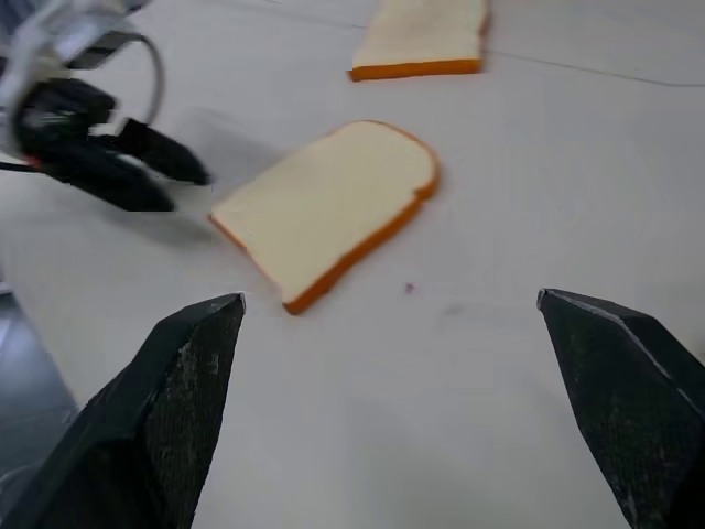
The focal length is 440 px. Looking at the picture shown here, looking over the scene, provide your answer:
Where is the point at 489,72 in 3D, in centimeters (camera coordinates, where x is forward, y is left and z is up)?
(33.8, -11.2, 15.3)

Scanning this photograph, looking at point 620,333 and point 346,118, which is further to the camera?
point 346,118

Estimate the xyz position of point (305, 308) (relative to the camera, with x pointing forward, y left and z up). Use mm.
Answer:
(243, 23, -24)

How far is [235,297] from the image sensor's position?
0.10m

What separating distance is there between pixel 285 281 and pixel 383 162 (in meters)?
0.10

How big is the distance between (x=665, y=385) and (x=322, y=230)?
0.21 metres

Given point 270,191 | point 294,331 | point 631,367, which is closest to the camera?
point 631,367

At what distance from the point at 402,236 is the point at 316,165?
0.277 ft

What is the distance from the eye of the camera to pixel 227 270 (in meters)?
0.27

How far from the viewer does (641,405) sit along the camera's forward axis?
0.219 ft

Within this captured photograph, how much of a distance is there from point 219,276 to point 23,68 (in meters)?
0.17

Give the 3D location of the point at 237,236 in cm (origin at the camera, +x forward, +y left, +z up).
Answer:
(28.0, 7.1, 1.9)

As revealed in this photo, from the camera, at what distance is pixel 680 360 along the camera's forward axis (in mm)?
65

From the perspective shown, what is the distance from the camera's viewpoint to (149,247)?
0.30 m

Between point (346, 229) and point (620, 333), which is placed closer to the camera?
point (620, 333)

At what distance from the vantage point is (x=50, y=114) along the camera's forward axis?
0.858 ft

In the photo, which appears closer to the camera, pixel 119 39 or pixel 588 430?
pixel 588 430

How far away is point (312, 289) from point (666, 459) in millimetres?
191

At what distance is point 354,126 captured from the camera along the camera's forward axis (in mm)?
313

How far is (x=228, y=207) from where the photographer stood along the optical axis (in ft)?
0.97

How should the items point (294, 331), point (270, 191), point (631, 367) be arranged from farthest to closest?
point (270, 191) → point (294, 331) → point (631, 367)

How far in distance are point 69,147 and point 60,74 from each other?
4.8cm

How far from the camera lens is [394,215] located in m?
0.26
